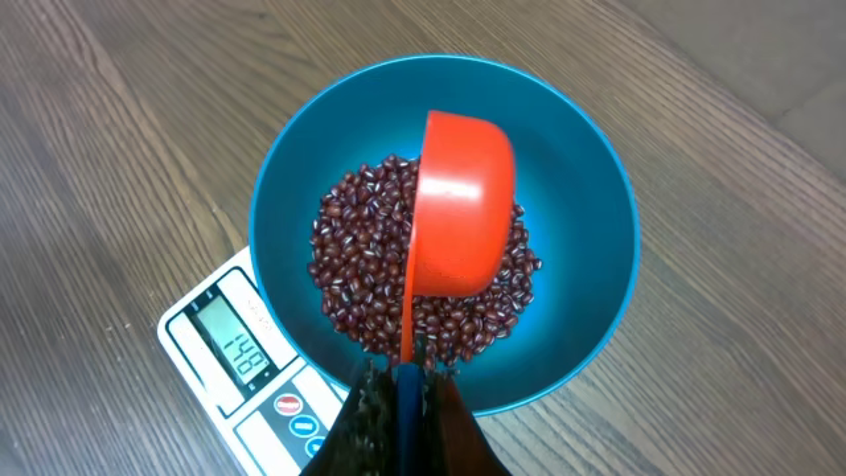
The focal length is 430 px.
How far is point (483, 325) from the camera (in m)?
0.224
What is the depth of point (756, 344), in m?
0.275
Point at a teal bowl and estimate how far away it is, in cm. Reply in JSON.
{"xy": [360, 123], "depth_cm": 23.2}
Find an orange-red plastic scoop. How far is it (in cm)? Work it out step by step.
Location: (465, 176)
Opposite edges: (411, 235), (504, 247)
Span in pixels = √((504 - 411)² + (247 - 235)²) = 94 px
Physical span ≈ 3.0 cm
Distance = focal length × physical span / span in pixels = 430 × 3.0 / 94 = 13.7 cm
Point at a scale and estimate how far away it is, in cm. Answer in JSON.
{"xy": [271, 403], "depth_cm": 23.6}
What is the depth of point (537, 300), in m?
0.232
